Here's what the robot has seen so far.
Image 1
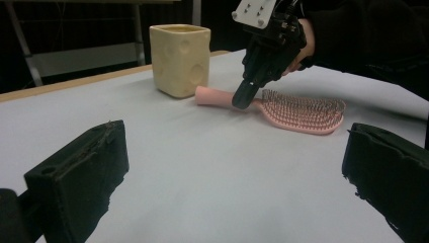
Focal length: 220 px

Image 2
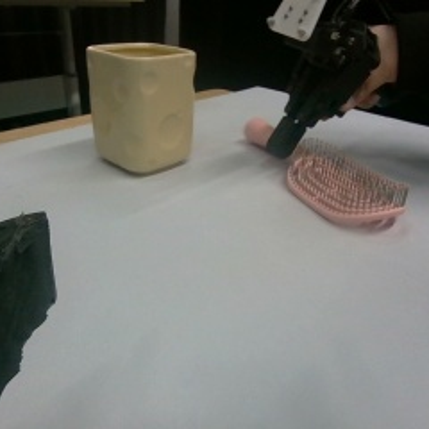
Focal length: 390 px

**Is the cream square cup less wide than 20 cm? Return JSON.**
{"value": true}

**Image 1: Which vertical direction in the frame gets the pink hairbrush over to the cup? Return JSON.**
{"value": "up"}

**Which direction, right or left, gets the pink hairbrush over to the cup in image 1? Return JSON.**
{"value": "left"}

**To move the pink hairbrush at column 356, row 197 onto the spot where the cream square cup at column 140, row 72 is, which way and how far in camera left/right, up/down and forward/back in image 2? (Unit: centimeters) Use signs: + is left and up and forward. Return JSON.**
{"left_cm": 19.0, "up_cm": 10.4, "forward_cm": -2.3}

